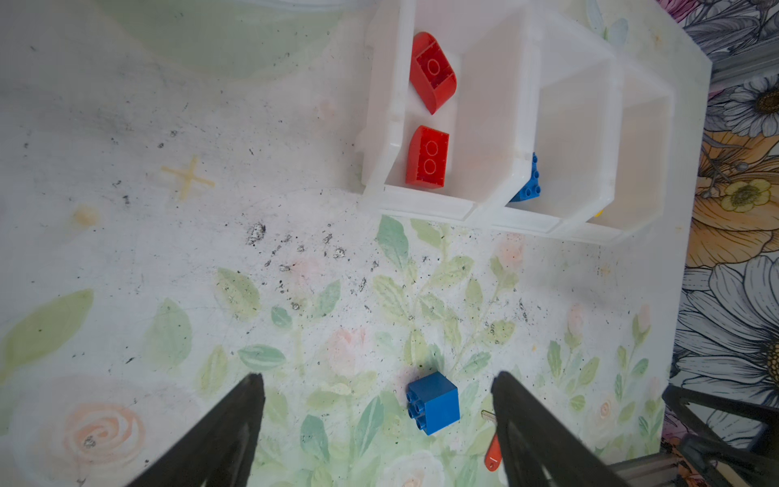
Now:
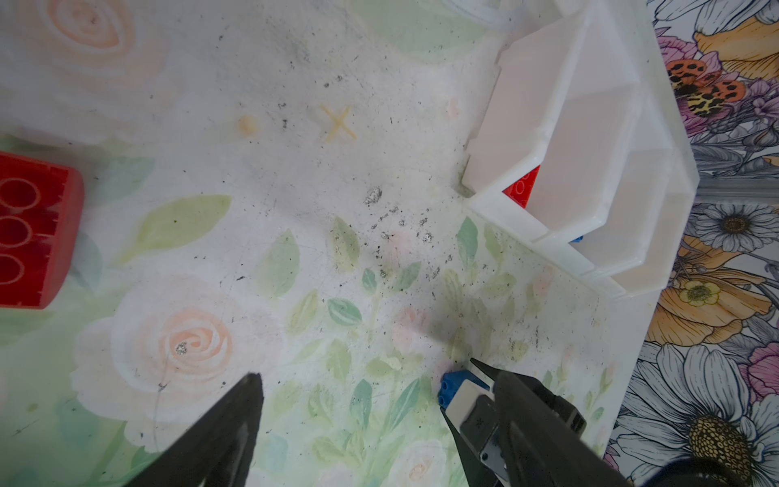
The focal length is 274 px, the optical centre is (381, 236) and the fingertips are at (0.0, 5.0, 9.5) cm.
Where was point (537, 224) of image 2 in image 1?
[456, 201]
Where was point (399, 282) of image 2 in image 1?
[319, 308]
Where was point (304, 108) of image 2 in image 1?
[144, 177]
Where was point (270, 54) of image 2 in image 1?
[85, 140]
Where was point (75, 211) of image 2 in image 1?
out of view
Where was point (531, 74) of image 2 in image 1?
[385, 48]
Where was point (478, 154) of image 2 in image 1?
[366, 149]
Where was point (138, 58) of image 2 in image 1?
out of view
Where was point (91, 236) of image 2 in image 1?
out of view
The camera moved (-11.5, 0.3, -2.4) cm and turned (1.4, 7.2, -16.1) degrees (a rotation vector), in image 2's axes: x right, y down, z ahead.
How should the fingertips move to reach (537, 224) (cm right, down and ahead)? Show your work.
Same point in image 1: (456, 201)
Lens distortion: small
With the camera's turn undone = (456, 201) rotated by (-1.4, -7.2, 16.1) degrees = (426, 225)
Shift in x = 426 − 537 = -111 px
Pixels from centre = 426 − 381 = 45 px
Depth = (focal length × move right − pixels from centre × move ahead) / shift = (274 × (-11.5) − 45 × (-2.4)) / (-111) = (-3151 − (-108)) / (-111) = -3043 / (-111) = 27.4 cm
Right of the camera = (x − centre x) × depth / focal length = (537 − 381) × 27.4 / 274 = 15.6 cm
Down from the camera = (y − centre y) × depth / focal length = (224 − 236) × 27.4 / 274 = -1.2 cm
Offset = (right, down, depth) − fingertips = (15.6, -1.2, 27.4) − (0.0, 5.0, 9.5) = (15.6, -6.2, 17.9) cm
Between the fingers? no
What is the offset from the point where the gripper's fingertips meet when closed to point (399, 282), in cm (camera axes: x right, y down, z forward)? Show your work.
Same point in image 1: (319, 308)
Lens distortion: small
With the camera's turn undone = (319, 308) rotated by (-1.4, -7.2, 16.1) degrees = (262, 292)
Shift in x = 262 − 399 = -137 px
Pixels from centre = 262 − 381 = -119 px
Depth = (focal length × move right − pixels from centre × move ahead) / shift = (274 × (-11.5) − (-119) × (-2.4)) / (-137) = (-3151 − 285.6) / (-137) = -3436.6 / (-137) = 25.1 cm
Right of the camera ≈ 1.7 cm
Down from the camera ≈ 4.0 cm
Offset = (right, down, depth) − fingertips = (1.7, 4.0, 25.1) − (0.0, 5.0, 9.5) = (1.7, -1.0, 15.6) cm
Between the fingers? no
